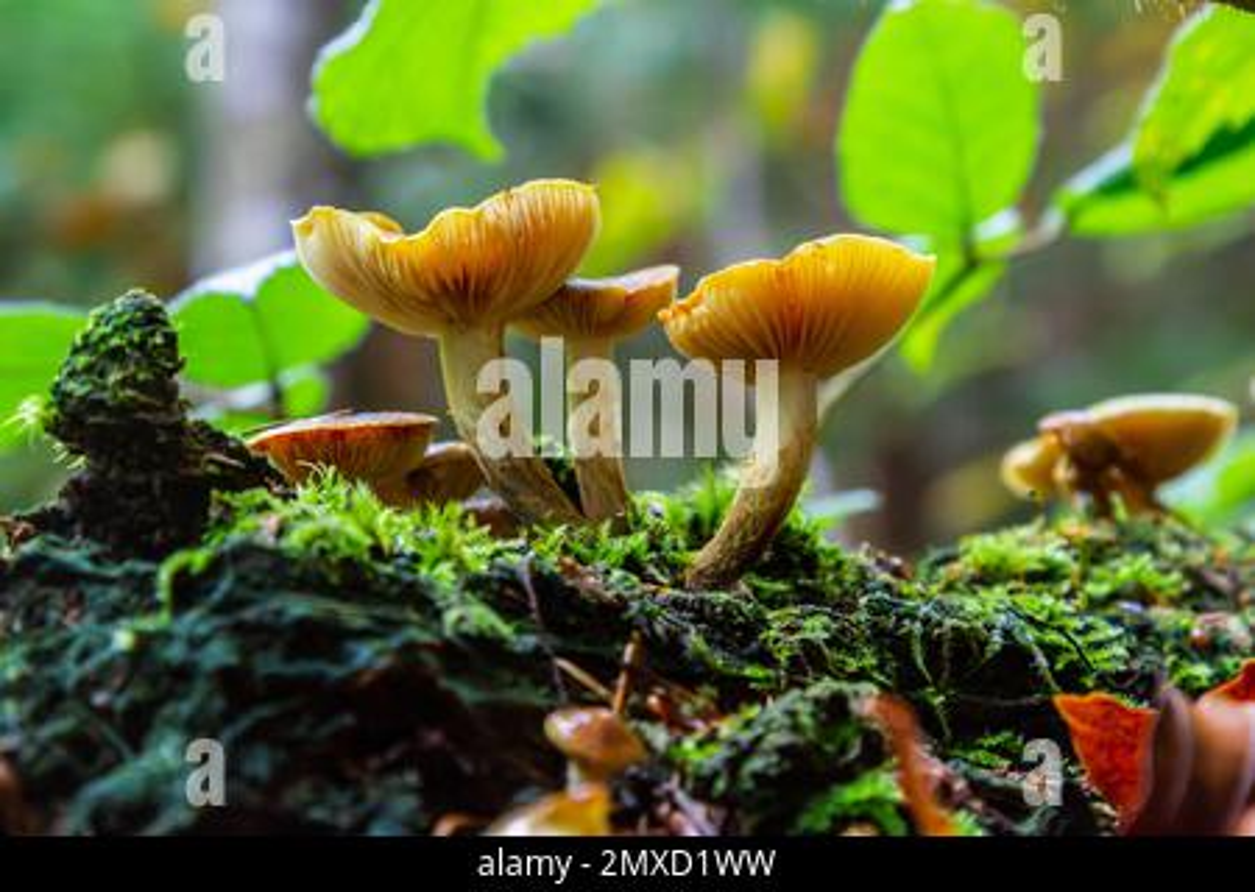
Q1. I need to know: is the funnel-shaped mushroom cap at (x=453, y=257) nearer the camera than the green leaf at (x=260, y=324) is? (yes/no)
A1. Yes.

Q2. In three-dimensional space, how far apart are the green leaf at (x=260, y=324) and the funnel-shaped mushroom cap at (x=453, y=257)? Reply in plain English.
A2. Straight-line distance, the green leaf at (x=260, y=324) to the funnel-shaped mushroom cap at (x=453, y=257): 87 millimeters.

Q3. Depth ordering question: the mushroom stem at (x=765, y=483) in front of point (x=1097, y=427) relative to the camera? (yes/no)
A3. Yes.

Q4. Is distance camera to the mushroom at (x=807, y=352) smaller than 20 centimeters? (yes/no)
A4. No.

